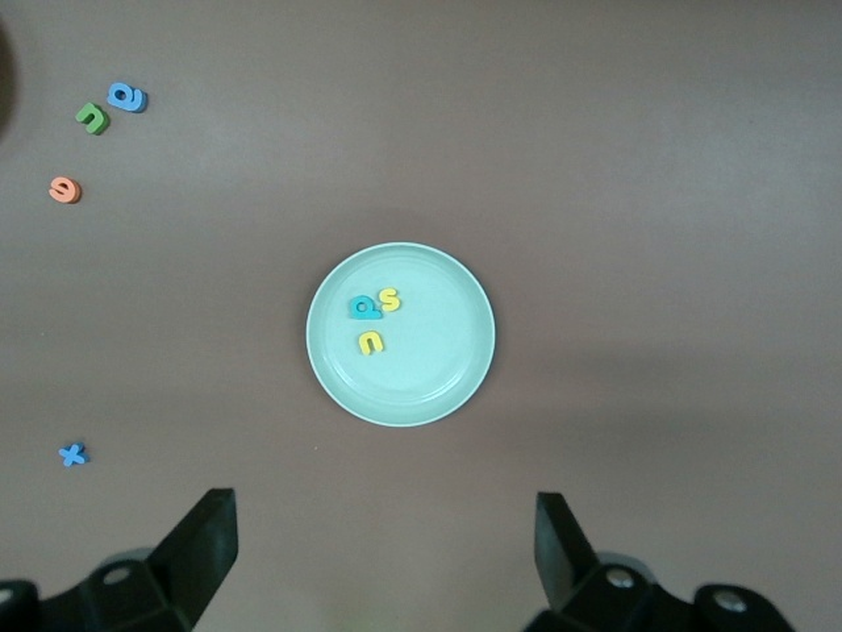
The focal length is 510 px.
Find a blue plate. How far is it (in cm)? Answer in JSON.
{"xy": [404, 365], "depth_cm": 56.3}
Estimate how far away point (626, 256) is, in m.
0.55
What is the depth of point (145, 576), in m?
0.11
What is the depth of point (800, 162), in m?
0.53
